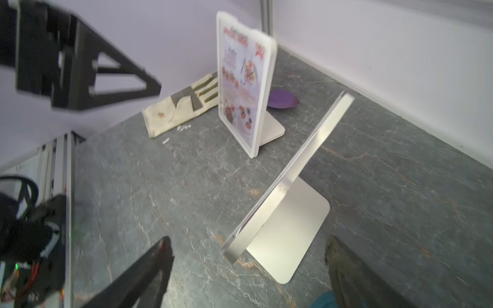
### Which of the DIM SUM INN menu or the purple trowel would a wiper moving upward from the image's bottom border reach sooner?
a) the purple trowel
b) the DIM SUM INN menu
a)

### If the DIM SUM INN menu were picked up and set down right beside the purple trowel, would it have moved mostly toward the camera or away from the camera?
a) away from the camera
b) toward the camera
a)

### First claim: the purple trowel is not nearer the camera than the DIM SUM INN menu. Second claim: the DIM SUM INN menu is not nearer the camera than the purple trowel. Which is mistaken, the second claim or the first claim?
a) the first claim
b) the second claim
b)

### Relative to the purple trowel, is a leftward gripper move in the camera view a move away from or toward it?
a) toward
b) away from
b)

